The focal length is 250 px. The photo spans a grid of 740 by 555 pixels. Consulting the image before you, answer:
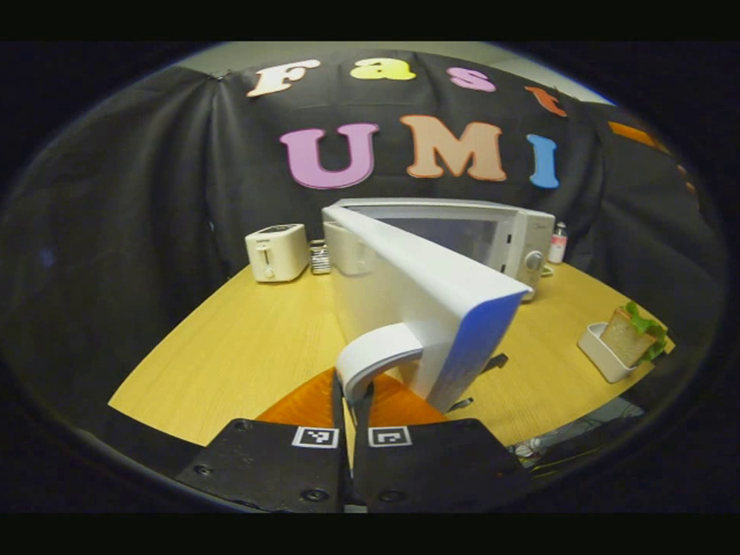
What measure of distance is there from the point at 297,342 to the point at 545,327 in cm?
44.4

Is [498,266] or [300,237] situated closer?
[498,266]

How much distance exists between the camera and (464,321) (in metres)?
0.081

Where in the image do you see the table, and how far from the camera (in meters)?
[246,347], 0.341 meters

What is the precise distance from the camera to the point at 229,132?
58.6 cm

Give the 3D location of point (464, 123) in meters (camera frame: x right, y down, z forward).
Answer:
(0.320, -0.572, 0.615)

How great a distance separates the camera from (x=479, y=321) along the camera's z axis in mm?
84

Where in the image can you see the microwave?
(477, 231)

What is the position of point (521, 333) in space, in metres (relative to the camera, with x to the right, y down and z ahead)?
(0.267, 0.108, 0.363)

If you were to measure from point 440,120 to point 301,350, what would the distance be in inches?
32.05

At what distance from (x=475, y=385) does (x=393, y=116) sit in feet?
2.623

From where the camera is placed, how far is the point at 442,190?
2.418 feet

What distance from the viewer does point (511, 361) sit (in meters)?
0.303

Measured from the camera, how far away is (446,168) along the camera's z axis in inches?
27.47

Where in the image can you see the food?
(634, 333)

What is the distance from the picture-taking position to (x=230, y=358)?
31.1 centimetres

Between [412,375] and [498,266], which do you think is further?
[498,266]

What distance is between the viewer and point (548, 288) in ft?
1.692

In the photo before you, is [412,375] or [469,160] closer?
[412,375]

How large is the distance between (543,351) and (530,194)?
0.718 metres
